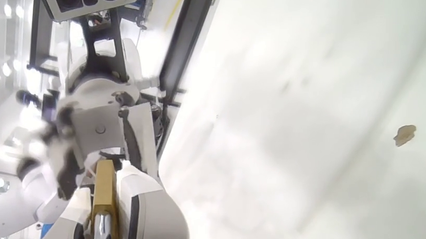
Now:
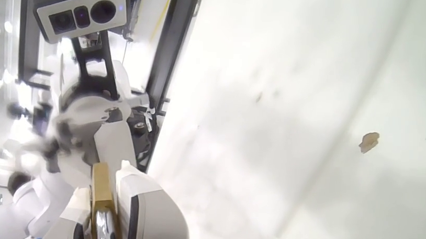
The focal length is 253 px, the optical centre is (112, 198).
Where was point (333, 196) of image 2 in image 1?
[362, 191]
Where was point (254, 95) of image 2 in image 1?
[281, 84]
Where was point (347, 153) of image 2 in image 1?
[380, 146]
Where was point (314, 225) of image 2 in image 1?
[340, 221]
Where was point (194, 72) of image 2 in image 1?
[213, 60]
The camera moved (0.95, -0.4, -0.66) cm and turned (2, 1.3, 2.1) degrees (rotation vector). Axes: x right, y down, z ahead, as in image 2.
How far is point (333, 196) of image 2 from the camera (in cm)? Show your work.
Same point in image 1: (362, 191)
Lens distortion: too large to triangulate
Depth ≈ 17.8 cm
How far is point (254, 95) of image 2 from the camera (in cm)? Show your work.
Same point in image 1: (281, 84)
Lens distortion: too large to triangulate
Depth ≈ 27.7 cm
